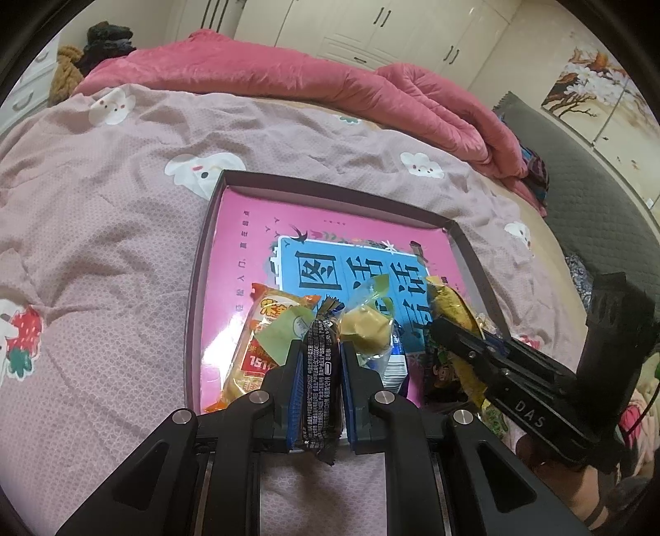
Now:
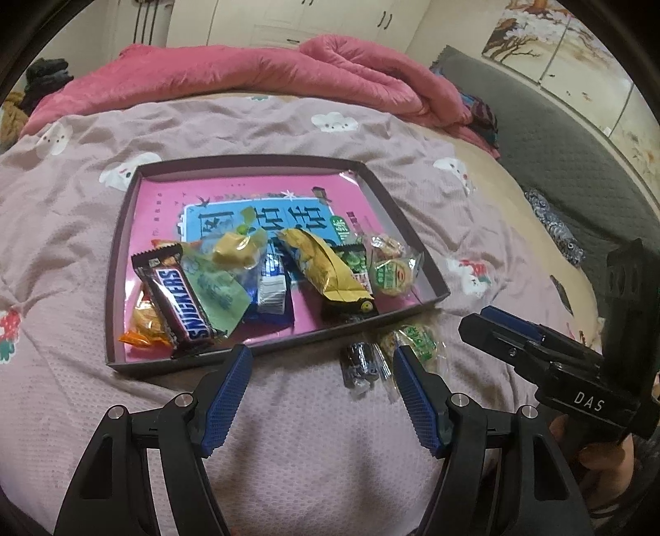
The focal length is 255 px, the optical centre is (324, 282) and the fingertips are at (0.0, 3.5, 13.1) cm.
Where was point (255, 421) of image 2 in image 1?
[348, 498]
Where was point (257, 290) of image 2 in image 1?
[380, 373]
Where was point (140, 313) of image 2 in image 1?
[239, 385]
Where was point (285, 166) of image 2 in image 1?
[384, 210]
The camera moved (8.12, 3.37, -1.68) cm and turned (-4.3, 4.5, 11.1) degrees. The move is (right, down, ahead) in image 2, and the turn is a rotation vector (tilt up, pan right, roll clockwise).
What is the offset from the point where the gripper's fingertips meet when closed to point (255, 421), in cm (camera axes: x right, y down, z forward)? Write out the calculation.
In image 1: (348, 498)
Lens distortion: too large to triangulate
Depth ≈ 15.3 cm
Right of the camera ≈ -4.8 cm
Down from the camera ≈ 9.6 cm
Offset = (right, down, depth) - fingertips = (-4.8, 9.6, 15.3) - (0.0, 3.5, 13.1) = (-4.8, 6.1, 2.2) cm
If I closed now, would that point be between the fingertips? no
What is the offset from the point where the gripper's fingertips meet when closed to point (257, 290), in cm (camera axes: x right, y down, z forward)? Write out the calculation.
In image 1: (380, 373)
Lens distortion: small
Corrected for the turn = (380, 373) rotated by (4.3, -4.5, -11.1) degrees = (372, 341)
Shift in x = 372 - 257 = 115 px
Pixels from centre = 372 - 324 = 48 px
Depth = (focal length · move right - pixels from centre · move ahead) / shift = (255 · 8.12 - 48 · (-1.68)) / 115 = (2070.6 - (-80.64)) / 115 = 2151.24 / 115 = 18.7 cm
Right of the camera ≈ -5.1 cm
Down from the camera ≈ 0.6 cm
Offset = (right, down, depth) - fingertips = (-5.1, 0.6, 18.7) - (0.0, 3.5, 13.1) = (-5.1, -2.9, 5.6) cm
If I closed now, would that point be between the fingertips? no
